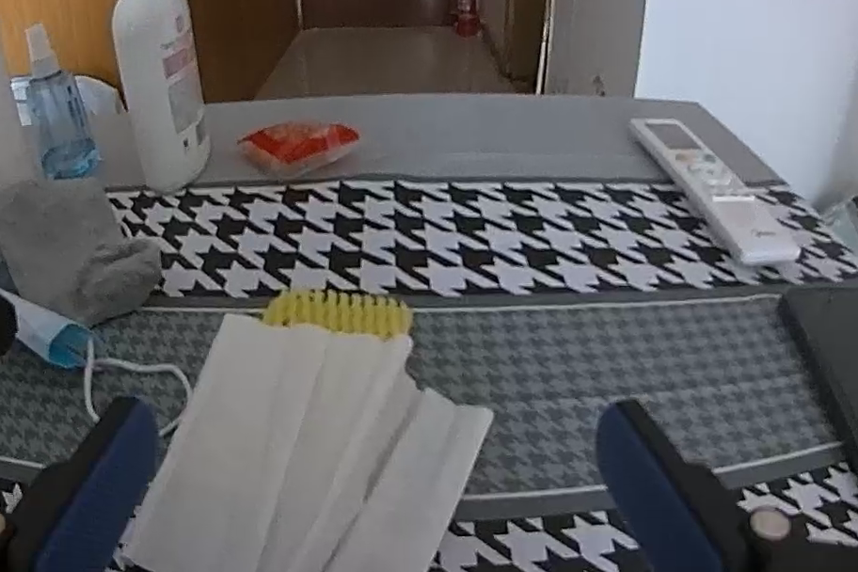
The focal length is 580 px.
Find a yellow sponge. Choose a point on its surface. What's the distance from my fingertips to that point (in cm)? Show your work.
Where the fingertips would meet: at (380, 402), depth ~ 12.9 cm
Yellow sponge: at (335, 309), depth ~ 25.5 cm
Ahead = object depth - fingertip depth = 25.5 - 12.9 = 12.6 cm
Right of the fingertips ~ -1.9 cm
Down from the fingertips ~ -0.7 cm
Straight-line distance = sqrt(ahead**2 + right**2 + down**2) = sqrt(12.6**2 + (-1.9)**2 + (-0.7)**2) = 12.8 cm
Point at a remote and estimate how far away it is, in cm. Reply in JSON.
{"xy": [742, 220], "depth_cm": 30.1}
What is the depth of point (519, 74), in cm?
275.3
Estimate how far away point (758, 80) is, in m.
1.190
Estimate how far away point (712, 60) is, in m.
1.178
